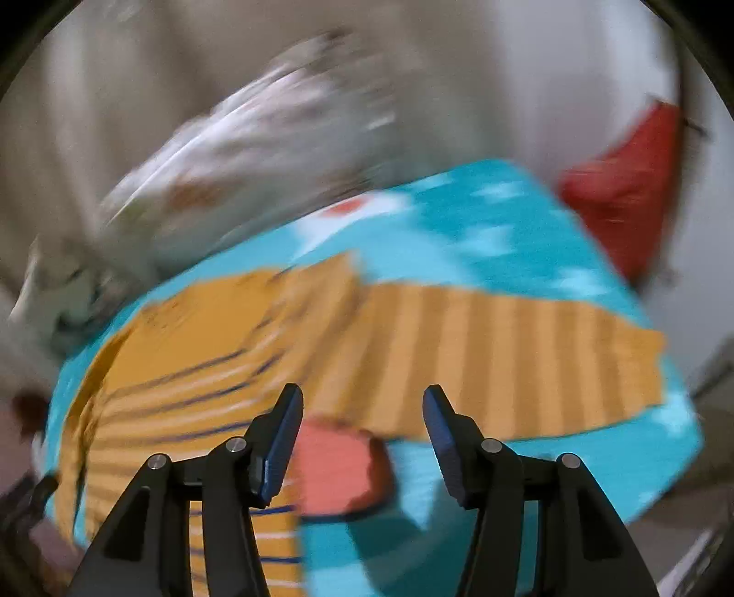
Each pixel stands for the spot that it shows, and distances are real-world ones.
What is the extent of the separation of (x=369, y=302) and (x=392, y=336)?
0.055m

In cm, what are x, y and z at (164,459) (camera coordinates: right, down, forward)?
(-6.0, 4.4, 6.2)

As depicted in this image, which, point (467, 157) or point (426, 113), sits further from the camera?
point (467, 157)

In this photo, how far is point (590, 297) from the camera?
0.832ft

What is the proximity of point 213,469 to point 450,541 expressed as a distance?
215mm

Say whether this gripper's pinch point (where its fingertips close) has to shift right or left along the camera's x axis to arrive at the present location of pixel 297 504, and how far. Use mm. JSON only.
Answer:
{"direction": "left", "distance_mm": 62}

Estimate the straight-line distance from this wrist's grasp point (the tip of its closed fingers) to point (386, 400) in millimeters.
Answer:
138

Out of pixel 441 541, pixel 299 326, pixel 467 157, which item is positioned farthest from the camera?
pixel 467 157

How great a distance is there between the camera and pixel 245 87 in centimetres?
26.4

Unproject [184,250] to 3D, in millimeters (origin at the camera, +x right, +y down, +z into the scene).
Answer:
(-315, -116, 420)

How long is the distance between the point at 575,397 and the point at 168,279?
691 millimetres

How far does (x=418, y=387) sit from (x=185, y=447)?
0.272 metres

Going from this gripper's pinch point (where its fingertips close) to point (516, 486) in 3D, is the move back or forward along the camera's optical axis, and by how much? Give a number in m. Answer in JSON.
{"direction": "back", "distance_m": 0.074}

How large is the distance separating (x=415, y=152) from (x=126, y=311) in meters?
0.701

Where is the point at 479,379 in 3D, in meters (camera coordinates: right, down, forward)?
(0.111, 0.060, 0.245)

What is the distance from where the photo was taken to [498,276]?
11.94 inches

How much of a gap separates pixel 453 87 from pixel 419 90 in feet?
0.191

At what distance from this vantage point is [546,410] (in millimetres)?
208

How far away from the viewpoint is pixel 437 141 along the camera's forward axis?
0.366 metres

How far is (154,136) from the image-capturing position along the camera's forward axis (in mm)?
269

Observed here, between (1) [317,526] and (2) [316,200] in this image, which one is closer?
(1) [317,526]

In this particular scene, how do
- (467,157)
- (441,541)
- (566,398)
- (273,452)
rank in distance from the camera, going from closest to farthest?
(273,452), (441,541), (566,398), (467,157)

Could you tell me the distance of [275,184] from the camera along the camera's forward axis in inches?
14.45

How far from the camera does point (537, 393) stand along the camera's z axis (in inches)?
8.67

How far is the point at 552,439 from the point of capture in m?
0.192

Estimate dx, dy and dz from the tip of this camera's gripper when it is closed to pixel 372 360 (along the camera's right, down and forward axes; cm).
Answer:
(1.0, 0.9, 15.6)
